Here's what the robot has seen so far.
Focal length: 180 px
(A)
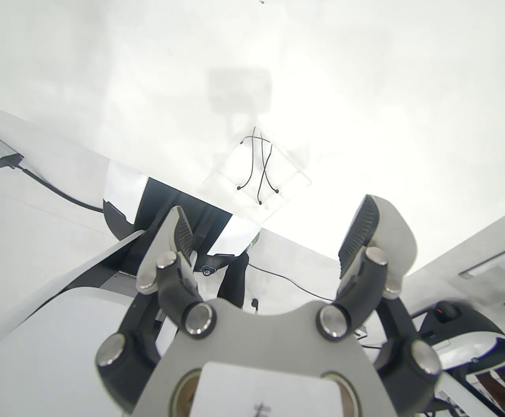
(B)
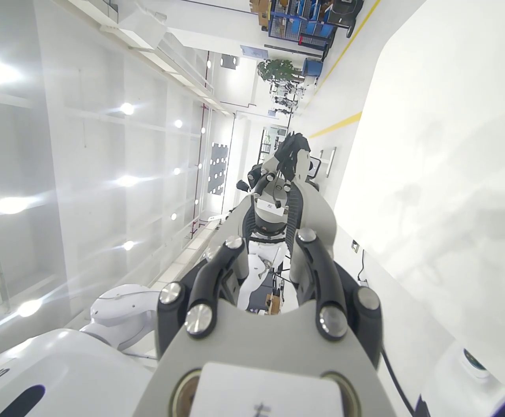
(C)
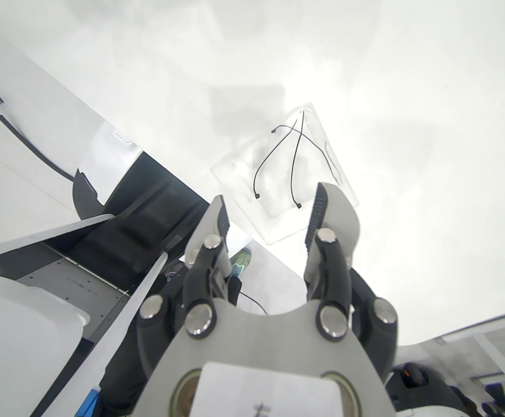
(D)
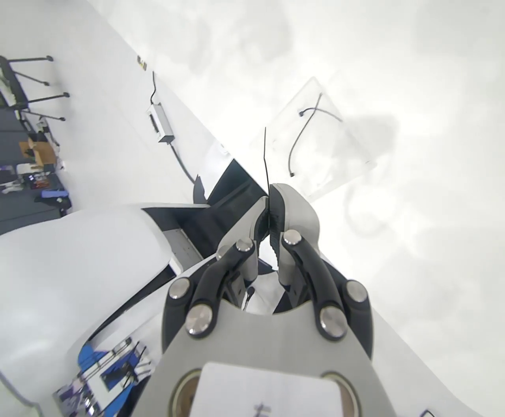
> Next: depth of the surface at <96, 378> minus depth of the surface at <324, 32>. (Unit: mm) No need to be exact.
From the camera, the surface at <96, 378> is more distant than the surface at <324, 32> by 2471 millimeters.
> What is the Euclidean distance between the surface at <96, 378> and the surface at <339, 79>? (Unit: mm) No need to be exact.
Going straight from the surface at <96, 378> to the surface at <339, 79> covers 4666 millimeters.
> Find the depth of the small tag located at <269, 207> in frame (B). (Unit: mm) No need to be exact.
As far as I can tell, the small tag located at <269, 207> in frame (B) is 237 millimeters from the camera.
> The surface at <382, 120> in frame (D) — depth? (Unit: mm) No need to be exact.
The z-distance from the camera to the surface at <382, 120> in frame (D) is 165 millimeters.
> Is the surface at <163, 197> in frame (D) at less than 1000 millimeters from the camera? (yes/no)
No
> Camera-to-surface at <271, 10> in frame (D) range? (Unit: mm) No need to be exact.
The surface at <271, 10> in frame (D) is at a depth of 189 millimeters.
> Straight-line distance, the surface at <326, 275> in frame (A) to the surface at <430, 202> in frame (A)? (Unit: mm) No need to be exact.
Taking depth into account, the surface at <326, 275> in frame (A) and the surface at <430, 202> in frame (A) are 1299 millimeters apart.
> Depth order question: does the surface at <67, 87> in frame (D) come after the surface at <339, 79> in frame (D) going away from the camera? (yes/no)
Yes
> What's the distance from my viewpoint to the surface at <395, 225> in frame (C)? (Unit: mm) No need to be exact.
The camera is separated from the surface at <395, 225> in frame (C) by 204 millimeters.
